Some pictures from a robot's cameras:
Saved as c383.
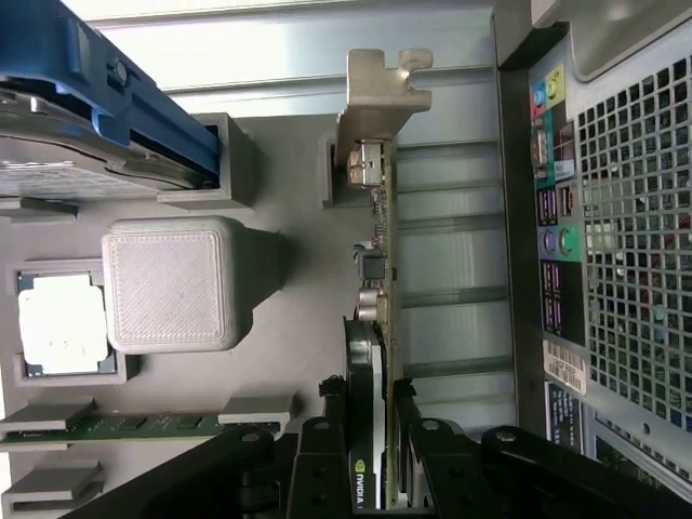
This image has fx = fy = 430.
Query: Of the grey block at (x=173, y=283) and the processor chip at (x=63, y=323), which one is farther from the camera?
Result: the processor chip
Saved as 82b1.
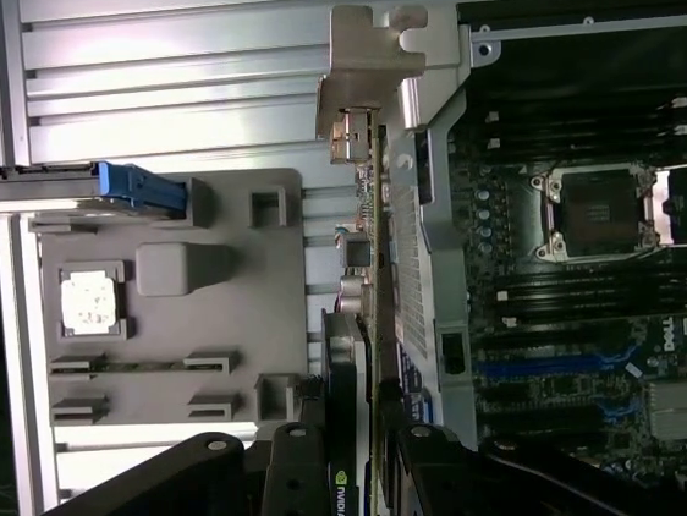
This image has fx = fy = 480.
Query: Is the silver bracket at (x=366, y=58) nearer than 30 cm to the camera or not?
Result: yes
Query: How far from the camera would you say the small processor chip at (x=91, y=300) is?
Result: approximately 37.6 cm
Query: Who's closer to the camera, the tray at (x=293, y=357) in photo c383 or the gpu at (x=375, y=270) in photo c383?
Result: the gpu
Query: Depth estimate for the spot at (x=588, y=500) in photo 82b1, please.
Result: approximately 8.4 cm
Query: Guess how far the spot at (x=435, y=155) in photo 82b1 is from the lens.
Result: approximately 24.7 cm
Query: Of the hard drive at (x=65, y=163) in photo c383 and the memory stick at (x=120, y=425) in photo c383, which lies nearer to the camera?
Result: the hard drive
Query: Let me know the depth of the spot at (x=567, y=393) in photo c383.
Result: approximately 22.0 cm
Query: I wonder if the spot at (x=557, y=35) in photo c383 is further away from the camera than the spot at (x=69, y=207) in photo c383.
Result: no
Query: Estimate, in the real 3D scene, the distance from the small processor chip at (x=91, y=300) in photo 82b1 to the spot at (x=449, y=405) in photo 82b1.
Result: approximately 29.2 cm
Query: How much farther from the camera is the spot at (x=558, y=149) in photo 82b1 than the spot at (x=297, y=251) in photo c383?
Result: 15.2 cm
